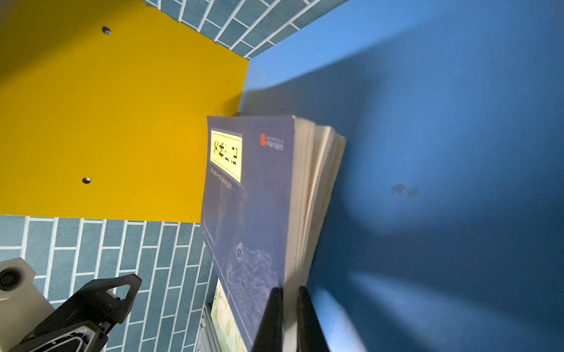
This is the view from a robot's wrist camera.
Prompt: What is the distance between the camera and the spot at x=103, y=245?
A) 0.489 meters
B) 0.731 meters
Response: A) 0.489 meters

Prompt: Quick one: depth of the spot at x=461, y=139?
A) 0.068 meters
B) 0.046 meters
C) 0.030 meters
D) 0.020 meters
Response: A) 0.068 meters

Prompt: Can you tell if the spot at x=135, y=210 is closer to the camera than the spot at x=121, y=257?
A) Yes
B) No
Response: A) Yes

